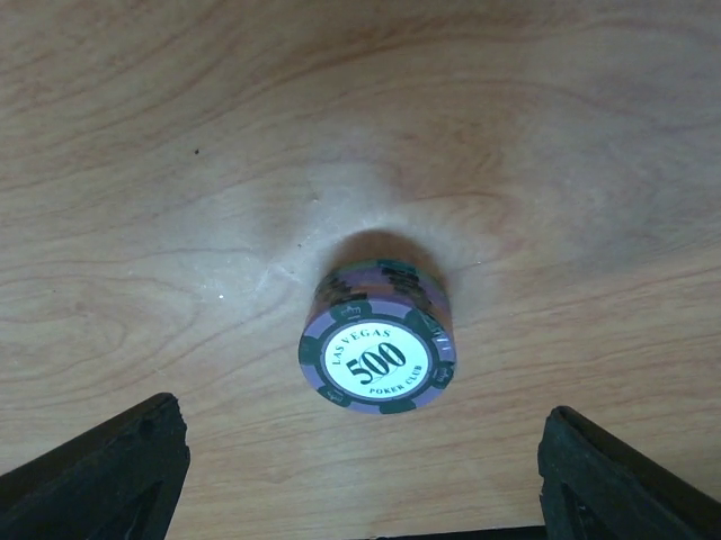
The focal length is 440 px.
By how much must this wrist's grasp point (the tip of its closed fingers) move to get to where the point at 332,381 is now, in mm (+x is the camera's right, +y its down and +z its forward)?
(-9, -3, 21)

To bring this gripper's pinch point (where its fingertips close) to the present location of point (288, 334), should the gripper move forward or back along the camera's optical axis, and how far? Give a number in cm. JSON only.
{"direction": "forward", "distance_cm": 3.7}

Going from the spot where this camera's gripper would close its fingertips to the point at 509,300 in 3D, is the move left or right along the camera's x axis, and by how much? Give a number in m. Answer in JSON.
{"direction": "right", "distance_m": 0.039}

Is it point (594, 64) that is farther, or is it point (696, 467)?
point (696, 467)

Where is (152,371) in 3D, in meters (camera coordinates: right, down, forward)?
(-0.070, 0.035, 0.147)

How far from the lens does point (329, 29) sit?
8.8cm

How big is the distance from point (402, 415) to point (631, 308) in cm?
7.6

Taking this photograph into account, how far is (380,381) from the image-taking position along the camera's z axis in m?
0.12

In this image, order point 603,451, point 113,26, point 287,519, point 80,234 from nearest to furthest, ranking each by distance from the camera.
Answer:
1. point 603,451
2. point 113,26
3. point 80,234
4. point 287,519

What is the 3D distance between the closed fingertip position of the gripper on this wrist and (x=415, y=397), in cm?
2.5

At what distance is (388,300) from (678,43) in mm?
77

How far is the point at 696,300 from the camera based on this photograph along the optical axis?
0.375 feet

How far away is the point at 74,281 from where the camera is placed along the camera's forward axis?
129 mm

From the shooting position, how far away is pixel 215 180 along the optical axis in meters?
0.11

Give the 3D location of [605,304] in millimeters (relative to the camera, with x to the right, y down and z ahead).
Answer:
(66, 10, 117)

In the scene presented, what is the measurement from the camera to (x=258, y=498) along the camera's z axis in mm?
182

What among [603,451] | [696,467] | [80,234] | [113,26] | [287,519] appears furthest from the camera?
[287,519]

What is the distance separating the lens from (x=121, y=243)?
0.12 meters

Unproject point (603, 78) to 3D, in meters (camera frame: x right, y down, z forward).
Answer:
(0.050, -0.039, 0.089)

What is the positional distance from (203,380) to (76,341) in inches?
1.69

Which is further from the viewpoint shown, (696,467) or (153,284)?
(696,467)

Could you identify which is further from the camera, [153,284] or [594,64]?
[153,284]

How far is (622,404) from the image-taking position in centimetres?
13.6

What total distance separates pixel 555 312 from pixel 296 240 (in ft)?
0.24

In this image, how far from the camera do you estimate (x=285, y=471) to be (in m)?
0.17

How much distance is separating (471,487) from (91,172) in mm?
163

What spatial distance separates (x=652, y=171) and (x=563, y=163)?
0.02m
